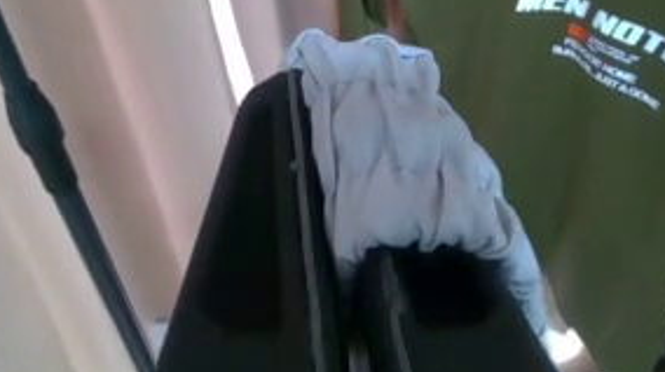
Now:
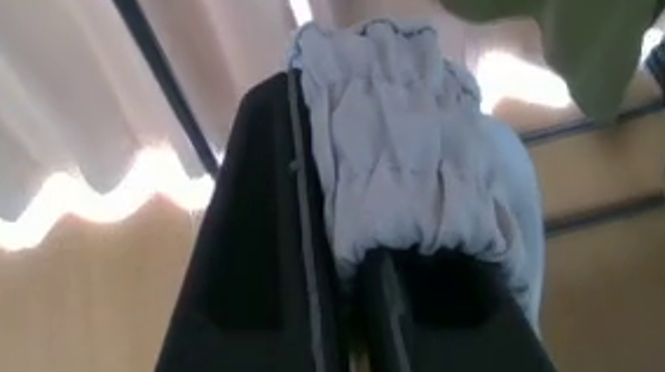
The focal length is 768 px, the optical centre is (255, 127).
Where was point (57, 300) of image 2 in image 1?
out of view
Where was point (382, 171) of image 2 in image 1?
moved
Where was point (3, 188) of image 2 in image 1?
out of view
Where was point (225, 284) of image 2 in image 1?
on the gripper
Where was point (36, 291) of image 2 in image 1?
out of view
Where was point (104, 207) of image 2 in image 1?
out of view
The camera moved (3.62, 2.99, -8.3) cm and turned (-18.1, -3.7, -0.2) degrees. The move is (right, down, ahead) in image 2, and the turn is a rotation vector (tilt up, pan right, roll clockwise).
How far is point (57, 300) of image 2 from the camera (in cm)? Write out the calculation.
Same point in image 1: out of view, so can't triangulate
Depth by eye: about 138.0 cm
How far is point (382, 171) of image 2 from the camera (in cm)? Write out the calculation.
Same point in image 1: it moved, so can't triangulate
Depth by eye: about 9.9 cm
